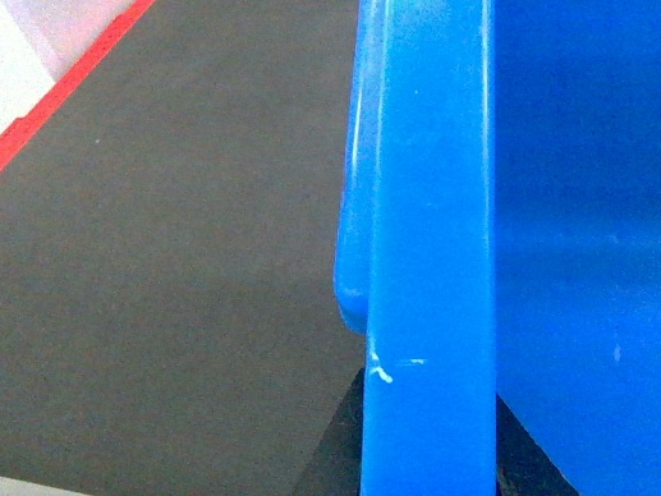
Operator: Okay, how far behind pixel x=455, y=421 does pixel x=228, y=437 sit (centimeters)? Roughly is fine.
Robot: about 28 cm
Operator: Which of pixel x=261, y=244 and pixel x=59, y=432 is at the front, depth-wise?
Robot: pixel x=59, y=432
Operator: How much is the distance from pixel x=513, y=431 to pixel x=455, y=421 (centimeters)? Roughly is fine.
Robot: about 2 cm
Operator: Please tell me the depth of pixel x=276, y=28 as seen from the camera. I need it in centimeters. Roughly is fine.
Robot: about 71 cm
